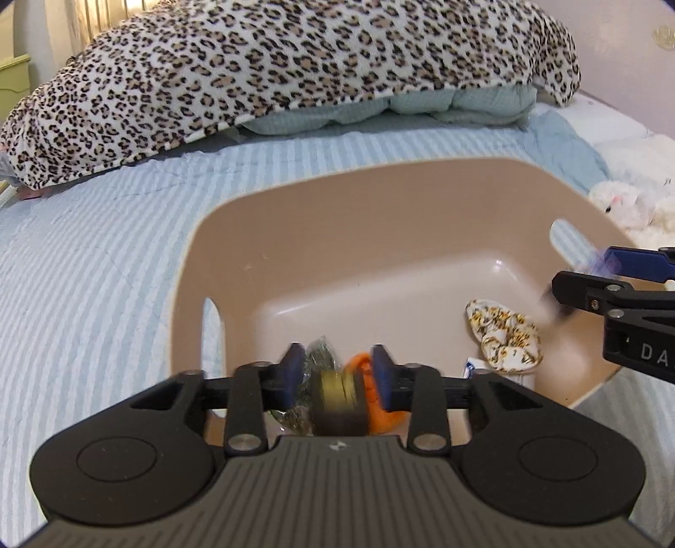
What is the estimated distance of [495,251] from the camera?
301mm

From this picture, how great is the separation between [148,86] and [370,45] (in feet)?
1.328

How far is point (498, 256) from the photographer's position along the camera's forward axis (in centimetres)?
30.2

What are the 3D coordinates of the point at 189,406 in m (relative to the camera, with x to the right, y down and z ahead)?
(-0.039, 0.035, 0.071)

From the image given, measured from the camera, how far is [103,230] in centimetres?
37.0

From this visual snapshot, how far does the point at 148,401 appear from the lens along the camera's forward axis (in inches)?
2.87

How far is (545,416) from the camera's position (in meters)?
0.060

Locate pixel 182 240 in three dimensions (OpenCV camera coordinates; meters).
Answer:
(-0.187, -0.042, 0.345)

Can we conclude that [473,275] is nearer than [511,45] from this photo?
Yes

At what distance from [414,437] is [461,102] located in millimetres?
704

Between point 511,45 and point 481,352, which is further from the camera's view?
point 511,45

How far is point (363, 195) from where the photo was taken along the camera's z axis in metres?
0.240

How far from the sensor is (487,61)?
0.466 m

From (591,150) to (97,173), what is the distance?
106.3 centimetres

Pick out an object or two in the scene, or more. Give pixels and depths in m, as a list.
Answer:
- beige basket (295, 210): 0.233 m
- blue-striped bed (93, 261): 0.322 m

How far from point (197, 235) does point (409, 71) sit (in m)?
0.510

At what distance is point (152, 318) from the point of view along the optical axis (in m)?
0.265

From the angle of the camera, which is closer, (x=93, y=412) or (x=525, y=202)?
(x=93, y=412)
